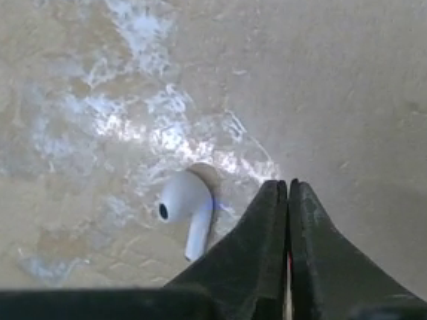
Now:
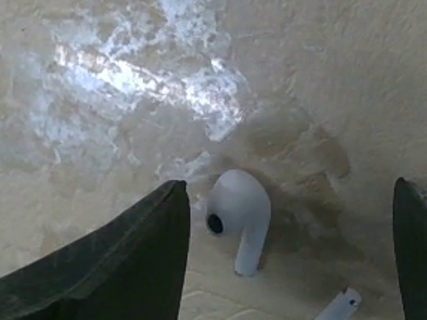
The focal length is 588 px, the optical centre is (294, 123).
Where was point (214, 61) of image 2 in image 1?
[168, 86]
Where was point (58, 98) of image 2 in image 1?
[53, 120]
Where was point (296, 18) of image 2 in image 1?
[227, 50]
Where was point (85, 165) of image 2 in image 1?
[72, 173]
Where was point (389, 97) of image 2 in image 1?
[299, 109]
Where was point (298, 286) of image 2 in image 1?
hidden
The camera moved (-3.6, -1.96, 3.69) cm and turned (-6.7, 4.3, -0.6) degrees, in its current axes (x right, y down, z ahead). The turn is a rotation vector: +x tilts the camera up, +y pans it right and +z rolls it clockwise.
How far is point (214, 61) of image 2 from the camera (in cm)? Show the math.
Match in image 1: (168, 86)
Lens distortion: small
Without the rotation = (168, 86) rotated by (6.7, -4.3, 0.6) degrees = (120, 13)
Shift in x = 120 - 214 = -94 px
Pixels from centre = 120 - 294 = -174 px
Depth = (focal length · move right - pixels from centre · move ahead) / shift = (588 · (-3.6) - (-174) · 3.69) / (-94) = (-2116.8 - (-642.06)) / (-94) = -1474.74 / (-94) = 15.7 cm
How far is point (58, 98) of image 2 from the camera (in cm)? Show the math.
Match in image 1: (53, 120)
Lens distortion: small
Without the rotation = (53, 120) rotated by (6.7, -4.3, 0.6) degrees = (-2, 47)
Shift in x = -2 - 58 = -60 px
Pixels from centre = -2 - 294 = -296 px
Depth = (focal length · move right - pixels from centre · move ahead) / shift = (588 · (-3.6) - (-296) · 3.69) / (-60) = (-2116.8 - (-1092.24)) / (-60) = -1024.56 / (-60) = 17.1 cm
